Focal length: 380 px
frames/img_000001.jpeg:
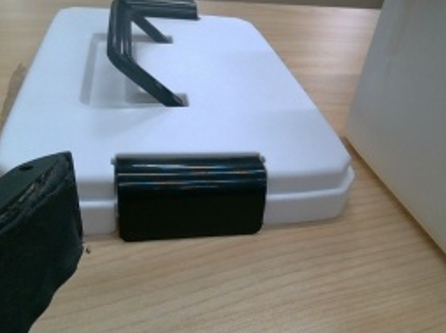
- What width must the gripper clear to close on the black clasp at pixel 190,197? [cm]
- 3.8cm.
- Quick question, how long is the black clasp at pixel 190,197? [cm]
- 6.5cm.
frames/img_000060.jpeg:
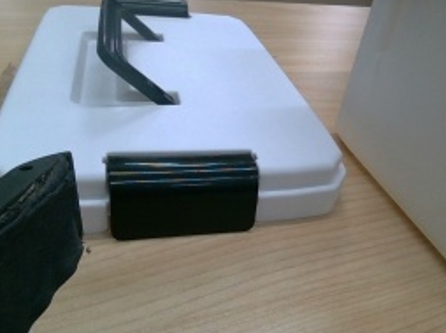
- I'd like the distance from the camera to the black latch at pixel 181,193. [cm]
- 16.7cm.
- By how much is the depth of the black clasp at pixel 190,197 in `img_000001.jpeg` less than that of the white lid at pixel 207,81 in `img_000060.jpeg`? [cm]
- 7.4cm.
